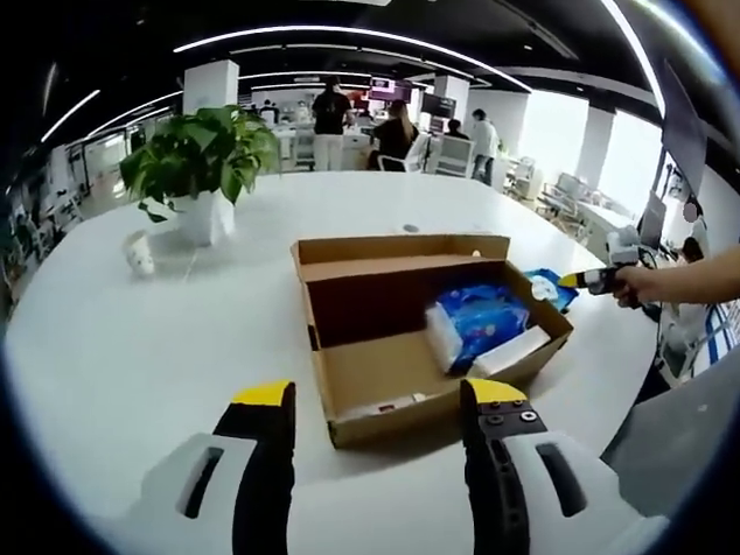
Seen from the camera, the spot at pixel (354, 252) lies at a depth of 42 centimetres.
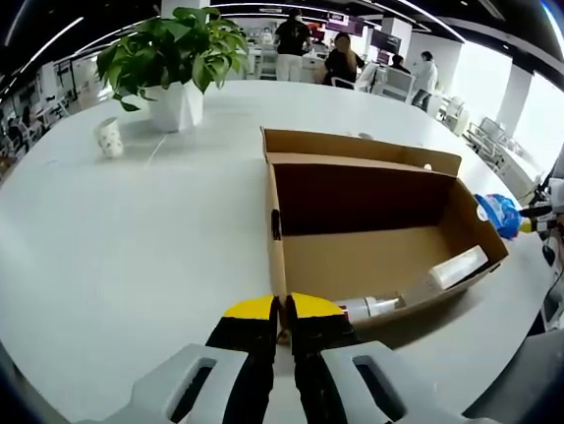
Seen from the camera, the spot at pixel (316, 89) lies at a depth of 80 centimetres.
